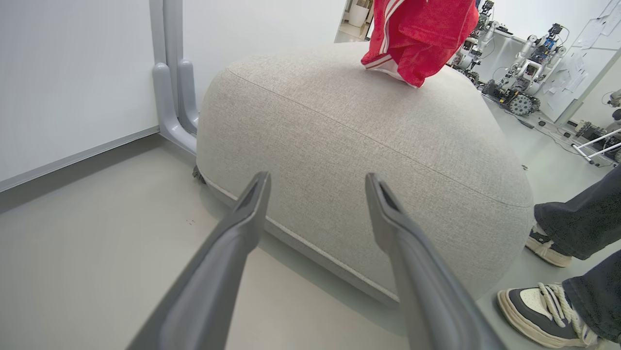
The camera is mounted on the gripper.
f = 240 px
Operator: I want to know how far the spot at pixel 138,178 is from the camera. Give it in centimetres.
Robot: ~55.4 centimetres
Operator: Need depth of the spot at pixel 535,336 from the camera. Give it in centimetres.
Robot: ~49.0 centimetres
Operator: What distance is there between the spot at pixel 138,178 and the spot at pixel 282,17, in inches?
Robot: ~27.6 inches
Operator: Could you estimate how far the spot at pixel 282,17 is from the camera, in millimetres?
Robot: ~838 millimetres
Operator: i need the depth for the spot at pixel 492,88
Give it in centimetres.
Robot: ~279.4 centimetres
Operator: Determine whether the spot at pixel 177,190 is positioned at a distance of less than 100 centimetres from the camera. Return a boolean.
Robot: true
